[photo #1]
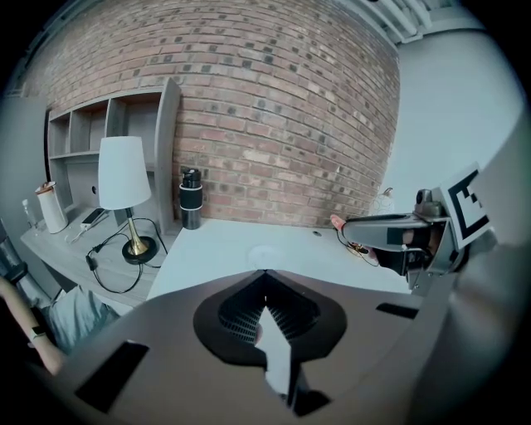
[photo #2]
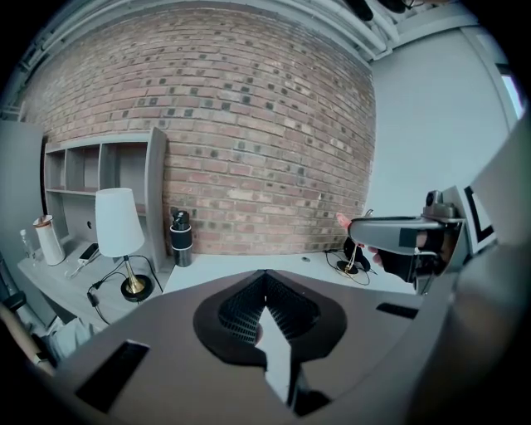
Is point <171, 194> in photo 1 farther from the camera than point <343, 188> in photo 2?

Nope.

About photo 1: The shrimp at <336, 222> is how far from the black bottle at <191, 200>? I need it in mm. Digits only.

472

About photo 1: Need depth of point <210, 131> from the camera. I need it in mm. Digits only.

450

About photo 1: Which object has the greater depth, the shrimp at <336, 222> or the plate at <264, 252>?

plate

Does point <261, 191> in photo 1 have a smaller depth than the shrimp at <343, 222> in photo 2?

Nope.

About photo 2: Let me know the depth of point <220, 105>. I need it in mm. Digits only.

454

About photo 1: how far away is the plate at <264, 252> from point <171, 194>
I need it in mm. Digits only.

483

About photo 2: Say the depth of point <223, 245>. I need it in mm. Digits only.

642

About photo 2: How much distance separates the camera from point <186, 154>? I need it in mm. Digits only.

481

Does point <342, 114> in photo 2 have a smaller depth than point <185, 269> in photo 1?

Nope.

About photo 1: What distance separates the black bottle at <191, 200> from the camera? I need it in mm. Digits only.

442

